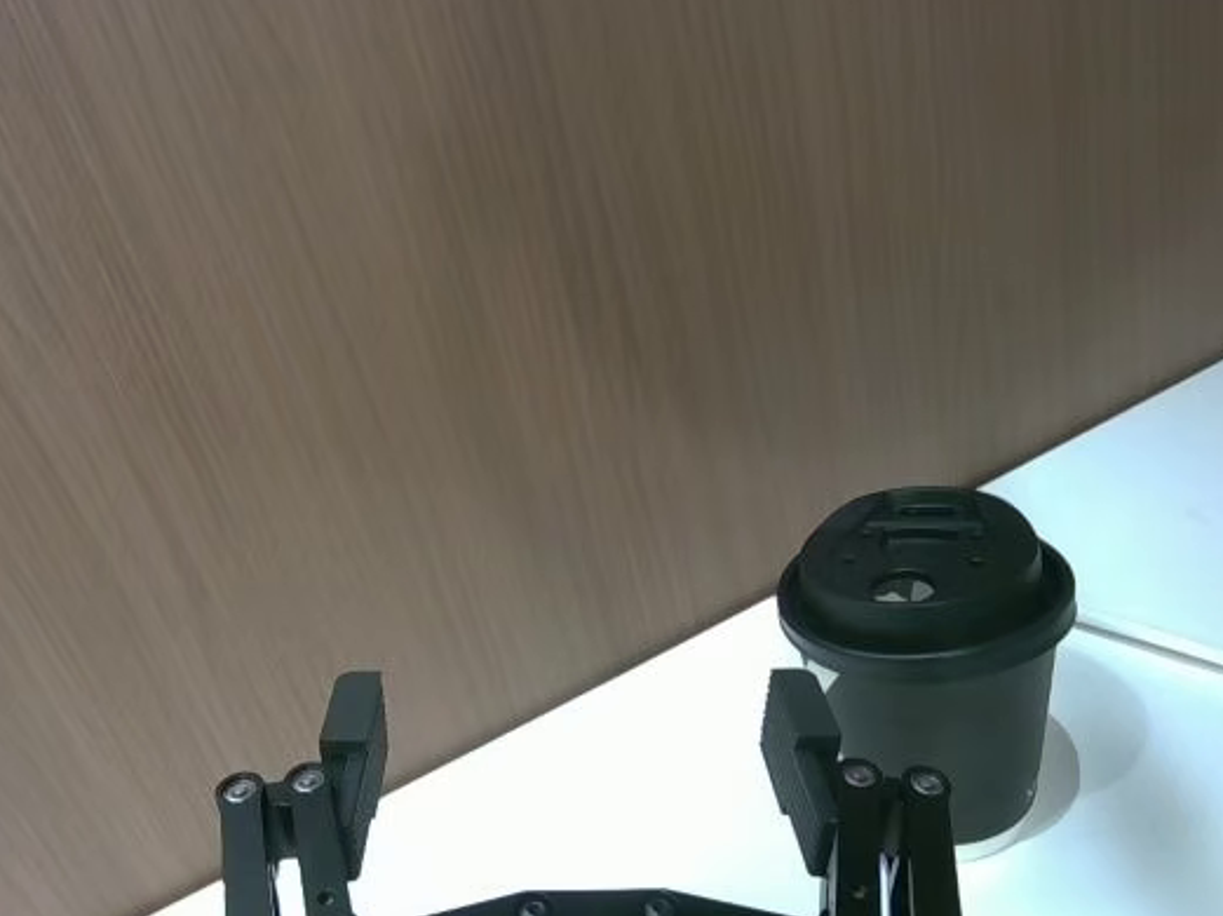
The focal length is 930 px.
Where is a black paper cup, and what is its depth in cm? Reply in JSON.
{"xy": [928, 607], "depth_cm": 26.2}
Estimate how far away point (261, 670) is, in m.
0.381
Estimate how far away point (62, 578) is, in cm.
33.8
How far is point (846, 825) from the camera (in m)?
0.150
